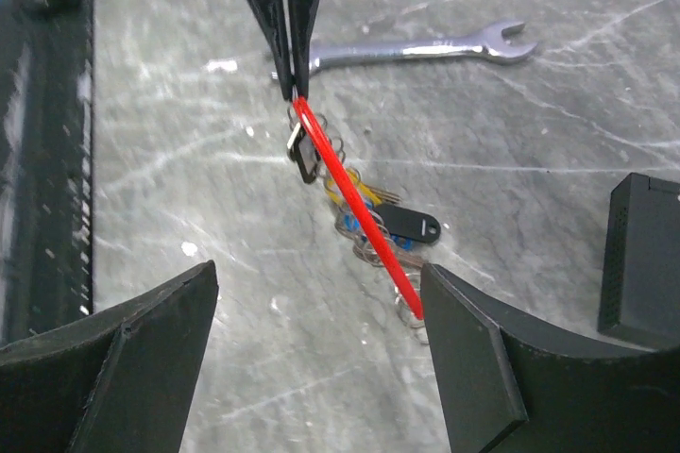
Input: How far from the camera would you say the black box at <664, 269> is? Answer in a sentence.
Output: I'd estimate 23 cm.
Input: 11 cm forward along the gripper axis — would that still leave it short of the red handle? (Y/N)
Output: N
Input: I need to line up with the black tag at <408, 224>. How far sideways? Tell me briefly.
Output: From here, 6 cm to the right.
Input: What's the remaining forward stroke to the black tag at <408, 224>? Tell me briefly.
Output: Still 10 cm.
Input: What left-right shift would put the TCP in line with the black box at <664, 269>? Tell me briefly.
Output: About 19 cm to the right.
